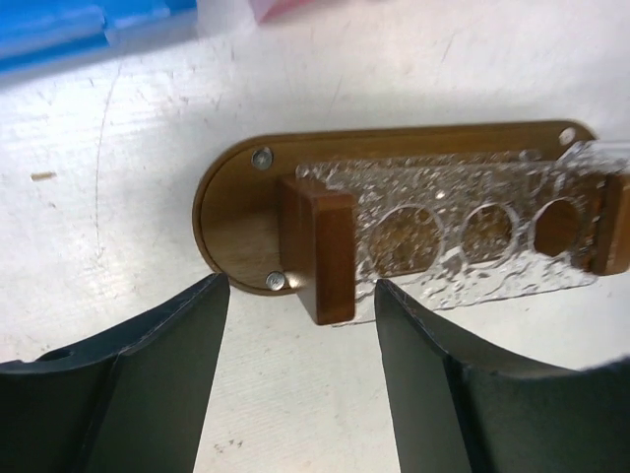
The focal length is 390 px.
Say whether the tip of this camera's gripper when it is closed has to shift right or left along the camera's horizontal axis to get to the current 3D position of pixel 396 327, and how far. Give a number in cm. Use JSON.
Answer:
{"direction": "right", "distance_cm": 2.9}

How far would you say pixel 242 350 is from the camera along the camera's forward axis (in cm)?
28.3

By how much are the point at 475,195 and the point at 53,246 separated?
9.40 inches

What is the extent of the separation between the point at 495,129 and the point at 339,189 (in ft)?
0.51

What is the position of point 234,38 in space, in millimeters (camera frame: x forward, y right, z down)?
(224, -46, -117)

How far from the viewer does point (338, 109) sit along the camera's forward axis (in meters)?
0.25

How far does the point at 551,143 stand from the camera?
27.6 cm

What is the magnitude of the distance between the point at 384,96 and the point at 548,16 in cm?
13.9

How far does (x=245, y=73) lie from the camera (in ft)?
0.76

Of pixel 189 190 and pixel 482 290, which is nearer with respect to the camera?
pixel 482 290

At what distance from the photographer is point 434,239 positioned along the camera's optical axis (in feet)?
0.62

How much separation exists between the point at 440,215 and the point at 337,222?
60mm

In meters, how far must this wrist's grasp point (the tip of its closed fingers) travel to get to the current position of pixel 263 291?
0.10

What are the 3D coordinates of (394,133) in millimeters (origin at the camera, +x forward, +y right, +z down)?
(241, 51, -67)

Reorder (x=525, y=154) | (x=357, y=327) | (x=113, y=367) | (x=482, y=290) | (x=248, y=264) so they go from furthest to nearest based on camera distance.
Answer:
(x=357, y=327) > (x=525, y=154) > (x=248, y=264) > (x=482, y=290) > (x=113, y=367)

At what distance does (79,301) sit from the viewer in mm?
241

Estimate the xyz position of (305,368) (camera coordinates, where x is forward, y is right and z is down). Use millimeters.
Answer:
(303, -6, 100)

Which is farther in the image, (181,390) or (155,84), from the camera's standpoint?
(155,84)

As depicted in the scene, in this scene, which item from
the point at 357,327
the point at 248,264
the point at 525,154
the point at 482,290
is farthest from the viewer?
the point at 357,327

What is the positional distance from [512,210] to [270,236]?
0.442ft

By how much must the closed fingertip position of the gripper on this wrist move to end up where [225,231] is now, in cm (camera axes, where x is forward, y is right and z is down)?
(7.8, -4.6, -2.3)

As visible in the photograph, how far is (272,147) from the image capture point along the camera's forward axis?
0.22 metres

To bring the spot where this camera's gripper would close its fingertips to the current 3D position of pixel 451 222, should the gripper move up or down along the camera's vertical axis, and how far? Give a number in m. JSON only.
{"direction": "up", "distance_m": 0.026}

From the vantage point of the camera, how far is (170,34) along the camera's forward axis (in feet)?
0.70

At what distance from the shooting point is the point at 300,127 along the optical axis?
249 mm

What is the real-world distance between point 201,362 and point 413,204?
0.12 m

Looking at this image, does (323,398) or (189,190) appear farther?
(323,398)
